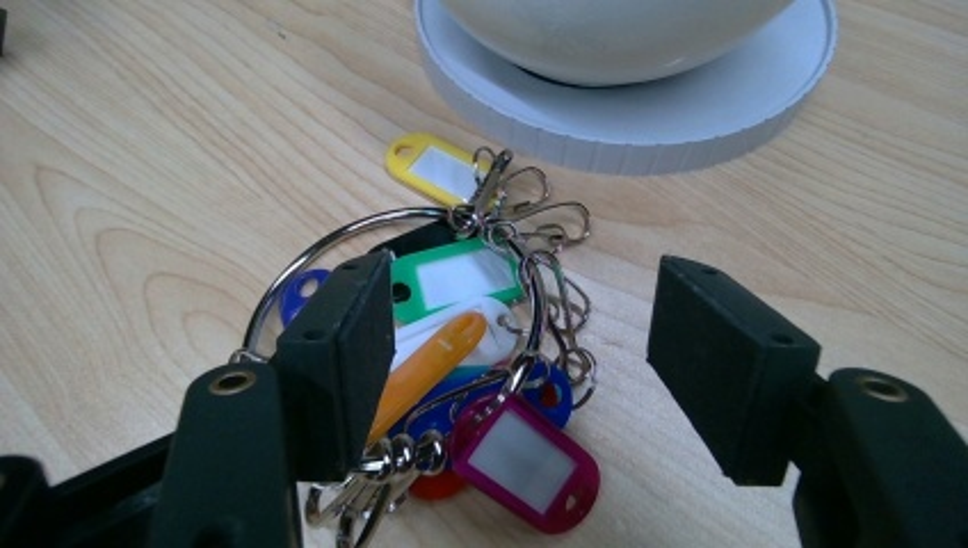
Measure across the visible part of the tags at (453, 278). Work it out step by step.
Actual size ≈ 1.8 cm
Endpoints: (447, 245), (458, 301)
Size in the image = √((458 − 447)² + (301 − 245)²) = 57 px
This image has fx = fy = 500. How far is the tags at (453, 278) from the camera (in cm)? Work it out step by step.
Depth = focal length × actual size ÷ size in the image = 500 × 1.8 ÷ 57 = 15.8 cm
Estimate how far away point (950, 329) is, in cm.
14.7
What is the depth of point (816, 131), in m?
0.18
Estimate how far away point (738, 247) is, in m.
0.16
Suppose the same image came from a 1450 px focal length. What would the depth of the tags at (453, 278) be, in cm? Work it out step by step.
Depth = focal length × actual size ÷ size in the image = 1450 × 1.8 ÷ 57 = 45.8 cm
